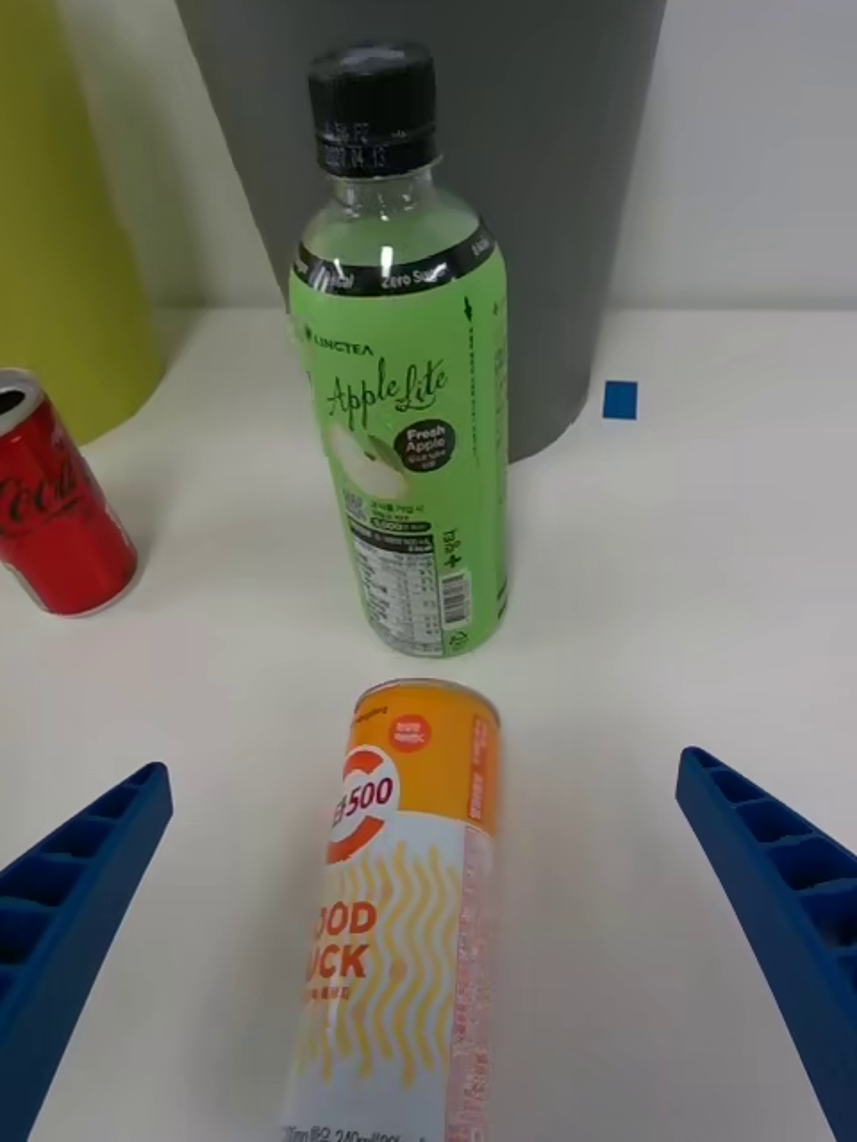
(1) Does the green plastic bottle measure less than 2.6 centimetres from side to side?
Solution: No
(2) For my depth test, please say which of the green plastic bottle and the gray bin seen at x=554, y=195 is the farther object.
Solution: The gray bin
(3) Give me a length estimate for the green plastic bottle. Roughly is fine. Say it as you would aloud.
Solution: Twenty centimetres
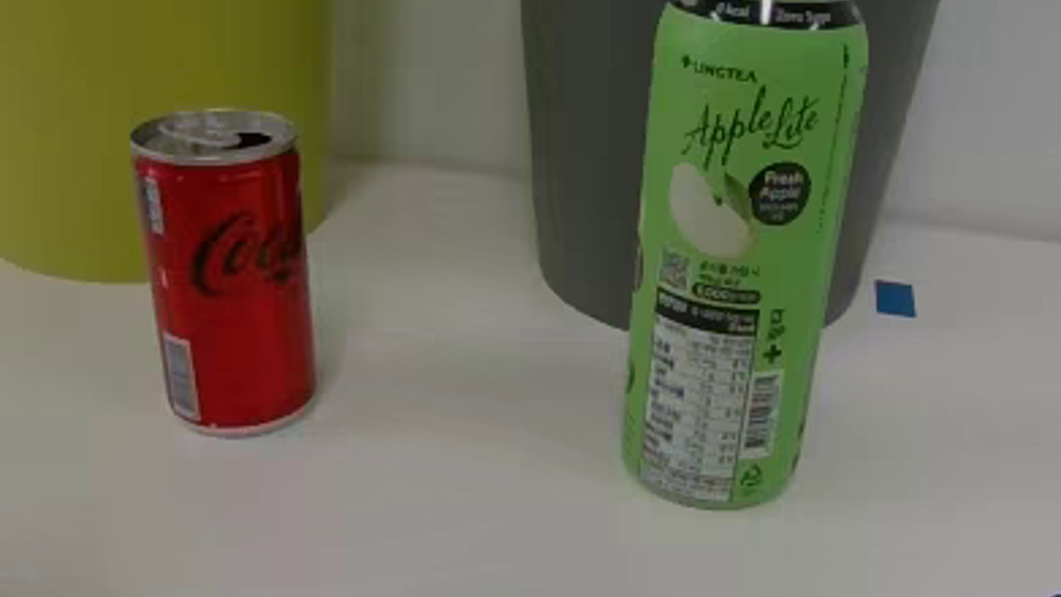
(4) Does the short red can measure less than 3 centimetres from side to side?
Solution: No
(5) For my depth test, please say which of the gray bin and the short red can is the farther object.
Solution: The gray bin
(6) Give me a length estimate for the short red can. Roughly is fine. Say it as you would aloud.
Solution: Eleven centimetres
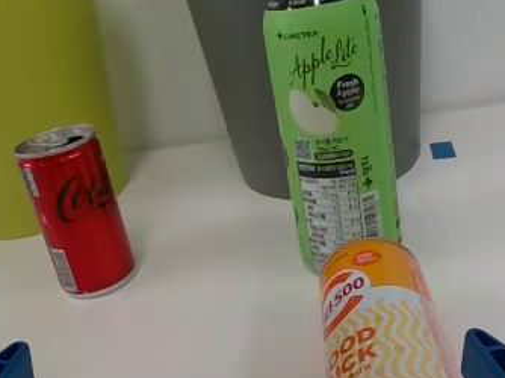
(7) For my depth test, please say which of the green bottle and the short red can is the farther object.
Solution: The short red can
